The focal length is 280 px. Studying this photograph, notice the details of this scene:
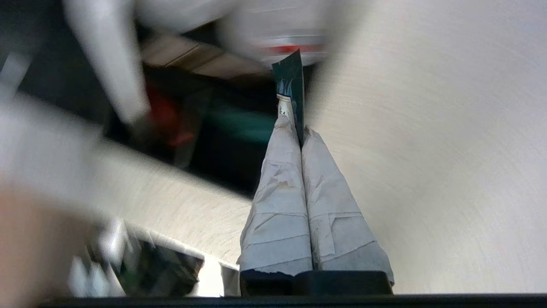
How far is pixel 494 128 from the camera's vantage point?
0.28 m

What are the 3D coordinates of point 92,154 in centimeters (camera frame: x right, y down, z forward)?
(-20.2, -0.1, 30.3)

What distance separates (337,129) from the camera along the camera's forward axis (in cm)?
28.8

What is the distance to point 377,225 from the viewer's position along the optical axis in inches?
11.94

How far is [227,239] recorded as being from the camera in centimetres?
31.5

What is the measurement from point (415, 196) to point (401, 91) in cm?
11.2

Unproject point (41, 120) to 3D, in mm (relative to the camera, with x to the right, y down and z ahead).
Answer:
(-255, -38, 298)

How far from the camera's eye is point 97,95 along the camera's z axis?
0.29 m

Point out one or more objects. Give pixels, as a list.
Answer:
- sachet [291,87]

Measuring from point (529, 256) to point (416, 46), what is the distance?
26.0 cm

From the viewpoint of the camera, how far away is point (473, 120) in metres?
0.28

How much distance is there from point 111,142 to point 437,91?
0.34 m

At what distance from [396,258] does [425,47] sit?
22.7 cm

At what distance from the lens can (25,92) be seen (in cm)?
29.4

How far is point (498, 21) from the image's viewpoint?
261 mm
